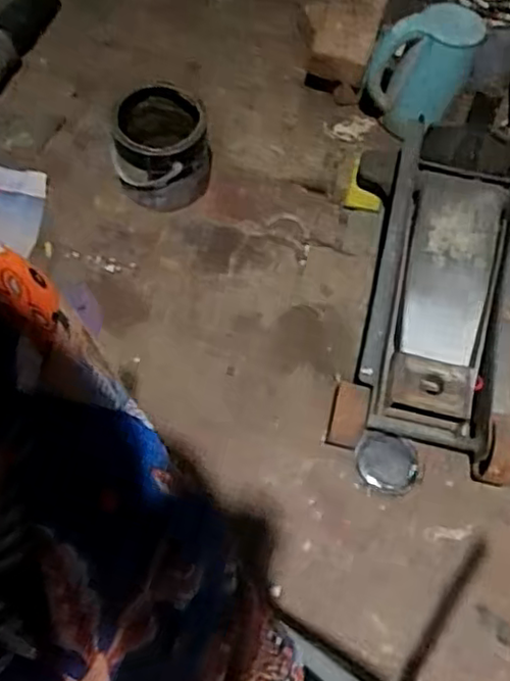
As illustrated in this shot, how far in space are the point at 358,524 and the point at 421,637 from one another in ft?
0.517

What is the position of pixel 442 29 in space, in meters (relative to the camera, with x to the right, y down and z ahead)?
(0.313, -0.520, 1.109)

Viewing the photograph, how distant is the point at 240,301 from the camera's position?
108.7cm

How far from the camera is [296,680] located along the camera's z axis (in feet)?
1.138

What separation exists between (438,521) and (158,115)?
794 mm

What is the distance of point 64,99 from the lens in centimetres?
129.4

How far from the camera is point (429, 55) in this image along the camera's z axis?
1.134m

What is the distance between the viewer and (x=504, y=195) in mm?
1058

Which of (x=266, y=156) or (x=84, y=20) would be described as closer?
(x=266, y=156)

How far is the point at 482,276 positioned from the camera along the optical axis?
100.6cm

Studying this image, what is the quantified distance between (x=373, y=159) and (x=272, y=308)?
31.8 cm

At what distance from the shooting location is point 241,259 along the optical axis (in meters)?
1.129

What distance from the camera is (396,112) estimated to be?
120.5 cm

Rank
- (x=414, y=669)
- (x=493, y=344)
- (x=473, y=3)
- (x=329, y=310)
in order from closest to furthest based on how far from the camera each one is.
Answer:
(x=414, y=669), (x=493, y=344), (x=329, y=310), (x=473, y=3)

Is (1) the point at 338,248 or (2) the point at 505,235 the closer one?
(2) the point at 505,235

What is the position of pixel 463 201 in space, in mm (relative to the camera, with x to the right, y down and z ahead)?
(325, -217, 1046)

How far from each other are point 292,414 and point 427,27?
26.62 inches

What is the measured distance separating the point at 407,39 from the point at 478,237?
0.379 meters

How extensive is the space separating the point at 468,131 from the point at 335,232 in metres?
0.278

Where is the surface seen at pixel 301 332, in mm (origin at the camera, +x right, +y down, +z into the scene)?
(74, -13, 1070)

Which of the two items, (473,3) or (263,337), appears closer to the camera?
(263,337)

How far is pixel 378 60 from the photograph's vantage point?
118.5 cm

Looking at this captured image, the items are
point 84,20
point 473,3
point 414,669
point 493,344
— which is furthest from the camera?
point 84,20
